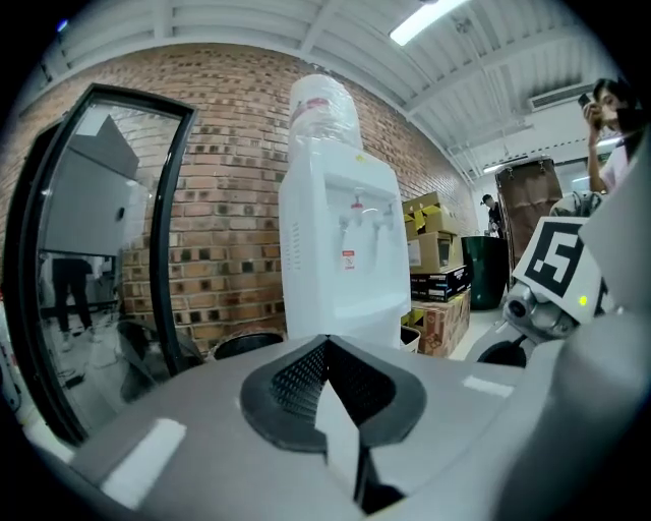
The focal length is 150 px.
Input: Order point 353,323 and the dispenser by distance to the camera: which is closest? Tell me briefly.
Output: Point 353,323 is in front.
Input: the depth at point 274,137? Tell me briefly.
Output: Roughly 65.8 cm from the viewpoint.
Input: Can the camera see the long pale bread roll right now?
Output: no
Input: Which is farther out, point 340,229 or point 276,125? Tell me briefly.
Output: Point 276,125 lies farther out.
